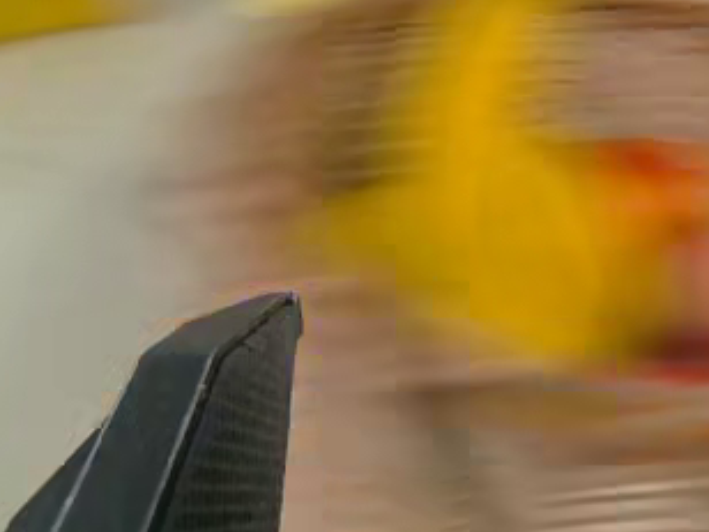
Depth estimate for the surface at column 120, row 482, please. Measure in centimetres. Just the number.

6.5

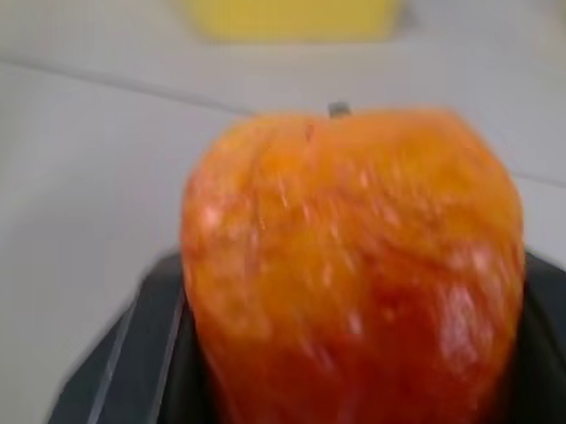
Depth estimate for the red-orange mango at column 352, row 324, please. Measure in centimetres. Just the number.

5.9

